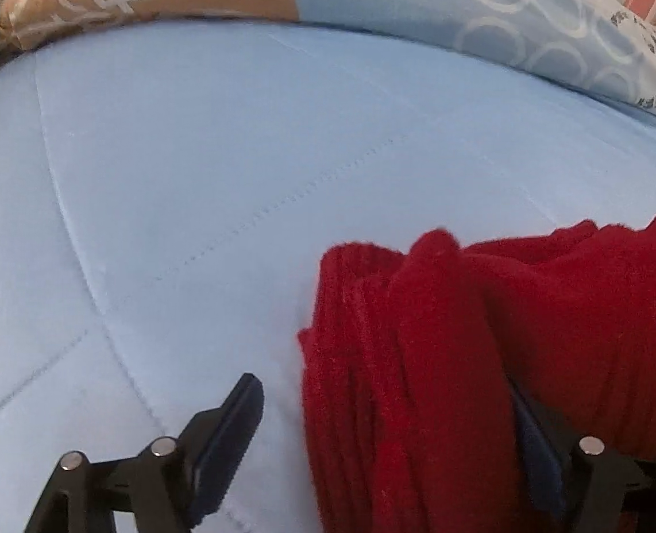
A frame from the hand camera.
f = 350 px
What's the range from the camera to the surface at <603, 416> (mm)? Around 84 millimeters
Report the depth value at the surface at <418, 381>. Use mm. Around 98 millimeters
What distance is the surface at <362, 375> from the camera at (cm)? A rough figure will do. Around 12 centimeters
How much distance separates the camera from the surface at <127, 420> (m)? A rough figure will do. Around 0.12 meters
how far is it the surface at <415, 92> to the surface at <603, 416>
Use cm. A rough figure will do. Around 28 centimeters
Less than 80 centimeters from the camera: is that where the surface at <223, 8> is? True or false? True
